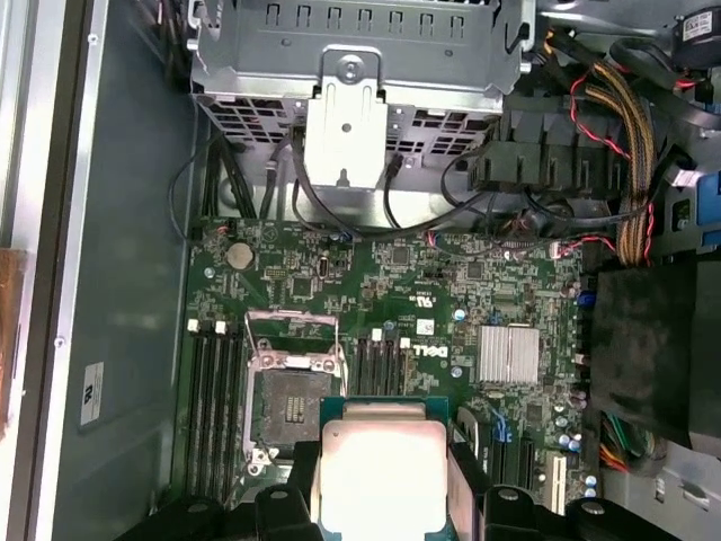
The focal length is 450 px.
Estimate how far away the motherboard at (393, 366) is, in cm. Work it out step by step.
Real size ≈ 30.4 cm
Edges: (180, 358), (577, 374)
Size in pixels = sqrt((577 - 180)^2 + (374 - 358)^2) = 397 px
Distance from the camera = focal length * real size / size in pixels = 450 * 30.4 / 397 = 34.5 cm
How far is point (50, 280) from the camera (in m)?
0.19
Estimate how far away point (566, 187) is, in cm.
27.8
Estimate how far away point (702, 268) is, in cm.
22.8
